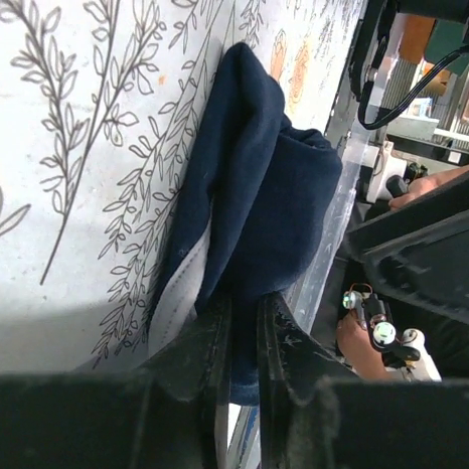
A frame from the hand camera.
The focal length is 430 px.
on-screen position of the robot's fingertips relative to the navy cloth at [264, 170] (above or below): below
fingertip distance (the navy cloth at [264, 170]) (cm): 4.9
